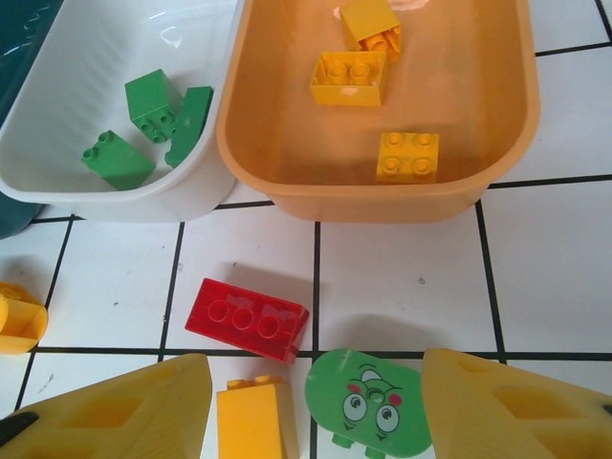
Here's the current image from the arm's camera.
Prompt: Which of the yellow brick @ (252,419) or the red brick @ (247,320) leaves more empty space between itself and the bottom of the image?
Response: The red brick

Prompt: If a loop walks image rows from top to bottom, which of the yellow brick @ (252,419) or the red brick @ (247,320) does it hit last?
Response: The yellow brick

